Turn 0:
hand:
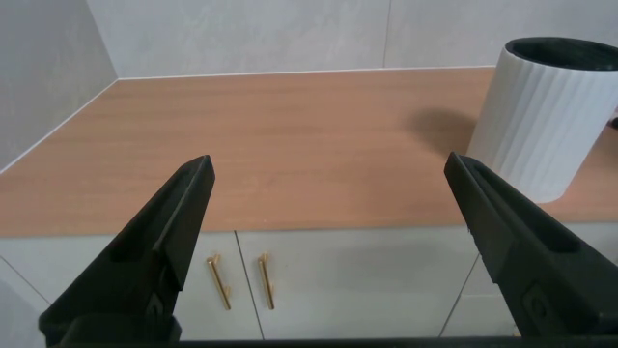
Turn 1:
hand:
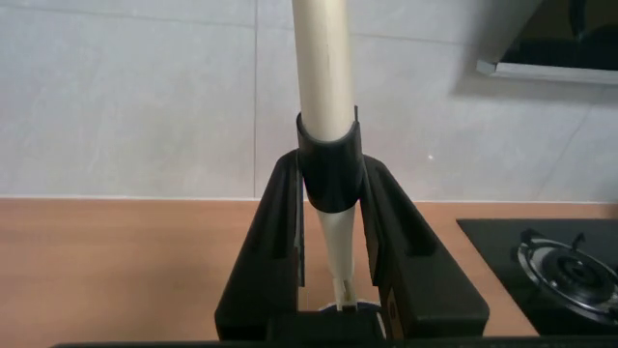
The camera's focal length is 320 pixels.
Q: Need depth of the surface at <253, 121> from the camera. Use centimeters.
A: 70.7 cm.
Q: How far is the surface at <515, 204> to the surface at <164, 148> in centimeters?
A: 100.8 cm.
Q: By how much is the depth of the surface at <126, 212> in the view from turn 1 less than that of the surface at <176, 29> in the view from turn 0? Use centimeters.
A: 16.2 cm.
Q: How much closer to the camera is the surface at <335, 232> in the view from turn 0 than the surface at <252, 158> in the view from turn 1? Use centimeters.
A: 28.5 cm.
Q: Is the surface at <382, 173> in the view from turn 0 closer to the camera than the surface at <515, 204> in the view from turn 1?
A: Yes.
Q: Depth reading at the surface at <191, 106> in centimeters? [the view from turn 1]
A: 67.0 cm.
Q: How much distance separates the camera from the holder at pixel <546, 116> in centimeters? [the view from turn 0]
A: 39.5 cm.
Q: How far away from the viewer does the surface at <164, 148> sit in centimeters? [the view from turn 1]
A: 71.8 cm.
